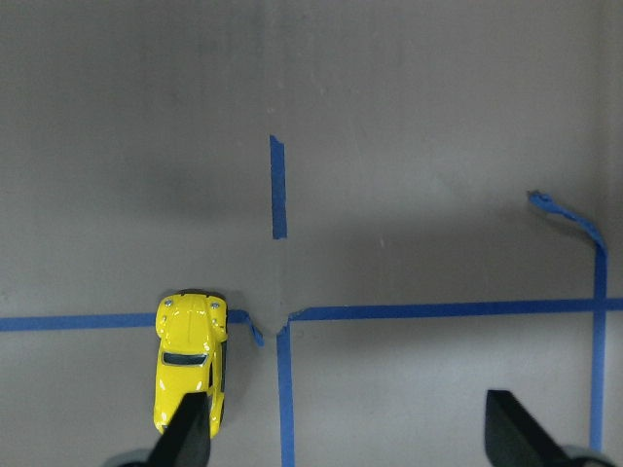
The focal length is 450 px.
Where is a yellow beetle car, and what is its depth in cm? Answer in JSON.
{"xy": [191, 316], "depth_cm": 30.7}
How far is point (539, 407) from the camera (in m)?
0.347
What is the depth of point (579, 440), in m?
0.351
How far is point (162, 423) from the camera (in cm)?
30.2
